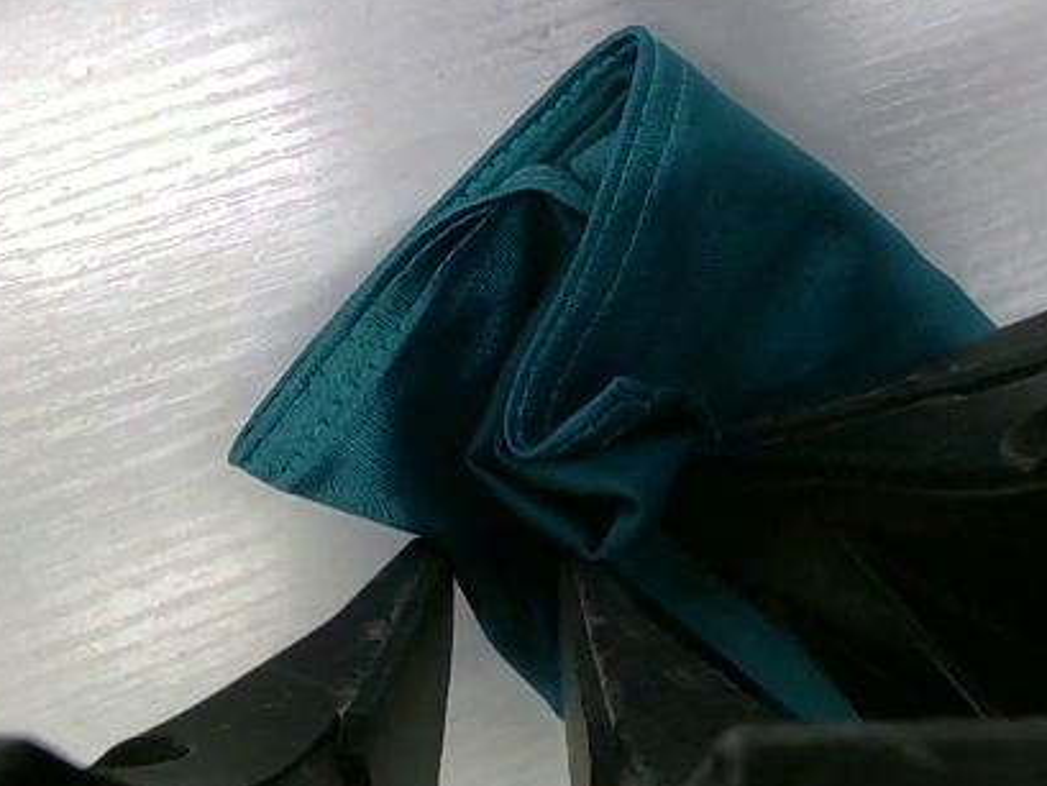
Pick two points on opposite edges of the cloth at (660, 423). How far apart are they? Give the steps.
Real span ≈ 8.3 cm
Opposite edges: (494, 640), (846, 184)
Span in pixels = sqrt((846 - 494)^2 + (640 - 184)^2) = 576 px
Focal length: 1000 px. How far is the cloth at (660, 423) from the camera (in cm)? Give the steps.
Distance from the camera = focal length * real span / span in pixels = 1000 * 8.3 / 576 = 14.4 cm
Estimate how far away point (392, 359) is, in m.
0.135
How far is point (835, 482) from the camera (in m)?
0.114
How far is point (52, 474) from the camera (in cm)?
15.1
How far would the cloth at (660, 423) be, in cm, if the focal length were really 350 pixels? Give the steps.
Distance from the camera = focal length * real span / span in pixels = 350 * 8.3 / 576 = 5.0 cm
